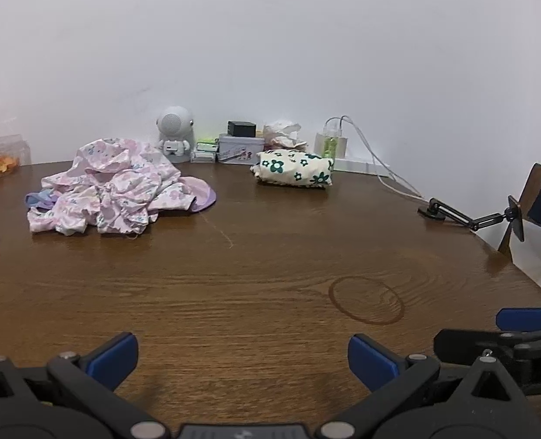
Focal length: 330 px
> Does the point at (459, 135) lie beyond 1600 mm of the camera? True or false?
false
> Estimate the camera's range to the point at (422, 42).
742 mm
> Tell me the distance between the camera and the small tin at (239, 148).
729 mm
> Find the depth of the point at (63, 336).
197 mm
